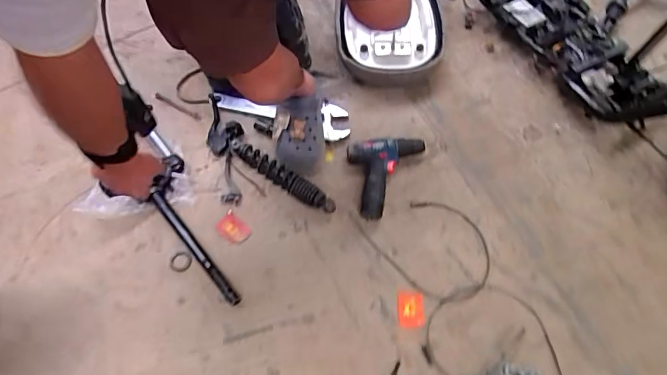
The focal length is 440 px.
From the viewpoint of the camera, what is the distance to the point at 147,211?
0.998 meters

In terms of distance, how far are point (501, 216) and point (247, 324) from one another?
0.576 m

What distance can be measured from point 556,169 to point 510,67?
301 mm

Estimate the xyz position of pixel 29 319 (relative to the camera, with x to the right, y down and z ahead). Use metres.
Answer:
(-0.597, 0.263, 0.916)

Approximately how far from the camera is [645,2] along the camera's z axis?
1.188 meters

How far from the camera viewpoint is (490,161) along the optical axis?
1.000 m

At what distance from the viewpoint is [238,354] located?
0.851 meters

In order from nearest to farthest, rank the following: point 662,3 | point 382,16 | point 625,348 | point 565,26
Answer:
point 382,16
point 625,348
point 565,26
point 662,3

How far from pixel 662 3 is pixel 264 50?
119.8 centimetres

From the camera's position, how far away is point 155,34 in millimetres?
1212

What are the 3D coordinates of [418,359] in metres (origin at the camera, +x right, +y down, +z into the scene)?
(0.164, 0.331, 0.821)

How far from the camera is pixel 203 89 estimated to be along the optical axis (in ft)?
3.735

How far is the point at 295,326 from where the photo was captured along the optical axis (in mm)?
867

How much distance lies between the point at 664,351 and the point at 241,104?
104.9 cm

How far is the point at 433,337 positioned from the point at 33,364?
0.763 metres

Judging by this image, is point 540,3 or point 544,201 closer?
point 544,201

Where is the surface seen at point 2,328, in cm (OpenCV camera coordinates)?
(-64.2, 27.7, 90.8)

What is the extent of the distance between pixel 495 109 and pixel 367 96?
0.316m

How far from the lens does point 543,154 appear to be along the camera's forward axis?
0.991 m

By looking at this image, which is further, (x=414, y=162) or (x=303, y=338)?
(x=414, y=162)

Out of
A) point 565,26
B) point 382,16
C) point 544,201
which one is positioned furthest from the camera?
point 565,26

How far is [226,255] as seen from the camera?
945 mm
